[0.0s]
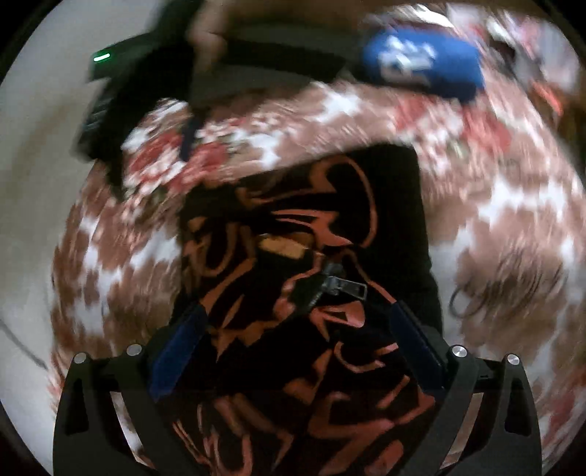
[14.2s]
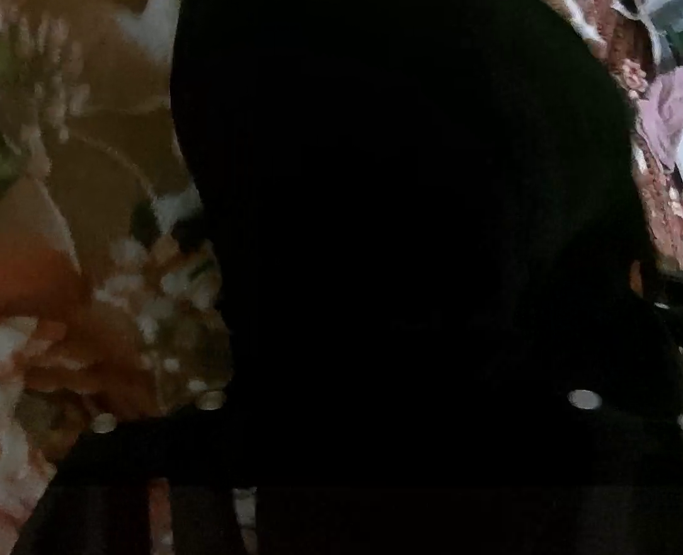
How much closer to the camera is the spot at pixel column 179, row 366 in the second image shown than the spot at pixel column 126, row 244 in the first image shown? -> 217 millimetres
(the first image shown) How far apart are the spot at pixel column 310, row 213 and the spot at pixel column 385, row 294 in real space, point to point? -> 114 millimetres
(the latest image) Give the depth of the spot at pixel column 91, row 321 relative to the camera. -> 118 millimetres
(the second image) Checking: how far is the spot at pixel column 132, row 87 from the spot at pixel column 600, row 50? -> 750 millimetres
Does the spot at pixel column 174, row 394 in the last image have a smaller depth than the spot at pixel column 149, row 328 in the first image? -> Yes
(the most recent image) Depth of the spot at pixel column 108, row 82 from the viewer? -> 130 millimetres
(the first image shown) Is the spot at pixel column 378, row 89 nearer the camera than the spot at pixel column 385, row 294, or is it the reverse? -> The spot at pixel column 385, row 294
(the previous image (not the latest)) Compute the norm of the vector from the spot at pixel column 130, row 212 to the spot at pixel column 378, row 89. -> 574 millimetres
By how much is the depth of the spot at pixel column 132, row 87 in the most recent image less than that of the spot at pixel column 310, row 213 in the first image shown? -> 104 millimetres
